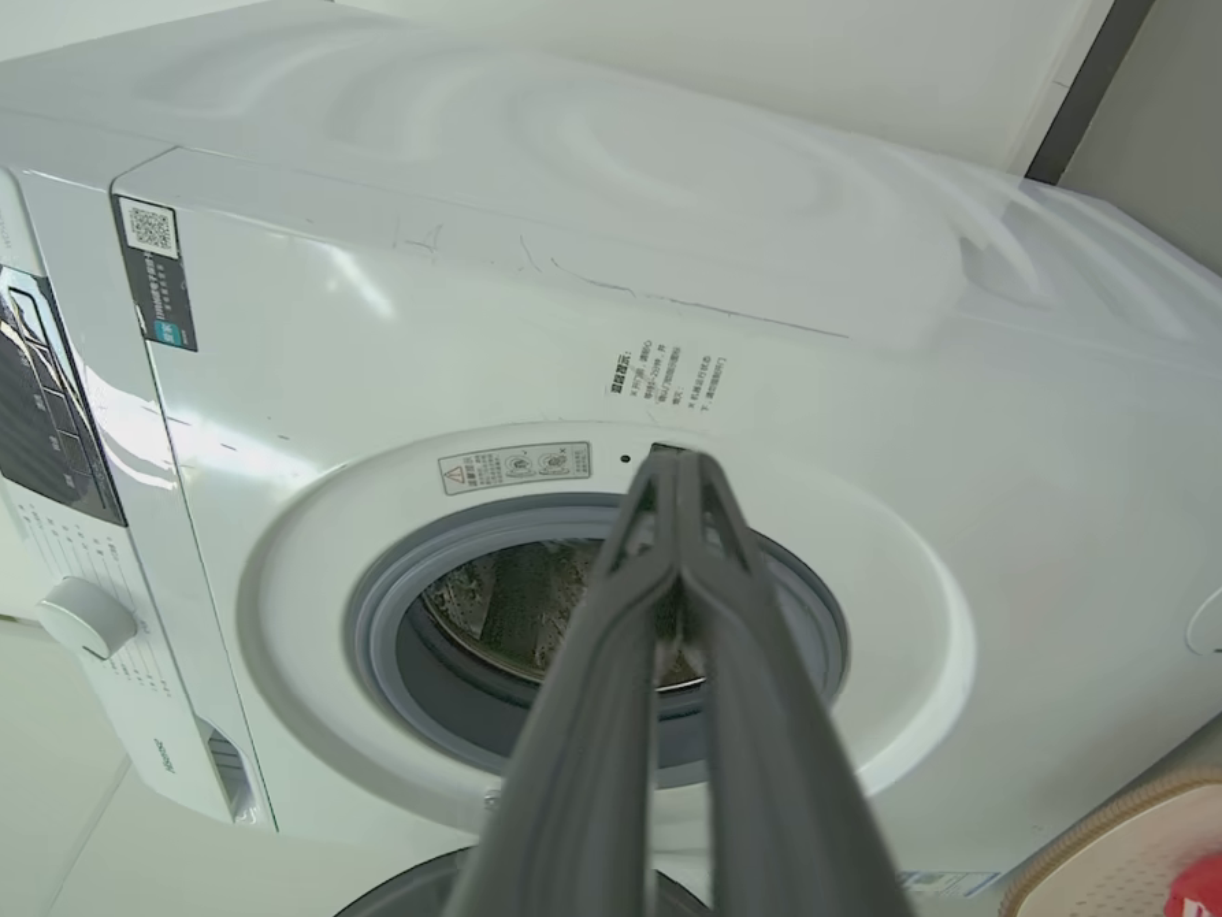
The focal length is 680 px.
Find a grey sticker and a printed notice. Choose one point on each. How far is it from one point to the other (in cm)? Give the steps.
Grey sticker: pixel (557, 460), depth ~ 35.2 cm
Printed notice: pixel (667, 375), depth ~ 29.8 cm
Gap in the image plane ~ 6.9 cm
Depth gap = 35.2 - 29.8 = 5.4 cm
Distance = sqrt(gap in the image plane**2 + depth gap**2) = sqrt(6.9**2 + 5.4**2) = 8.8 cm
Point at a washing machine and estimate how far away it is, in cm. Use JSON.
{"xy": [356, 266], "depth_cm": 26.7}
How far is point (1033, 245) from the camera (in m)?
0.51
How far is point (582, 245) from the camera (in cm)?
30.0
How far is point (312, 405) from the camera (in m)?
0.31
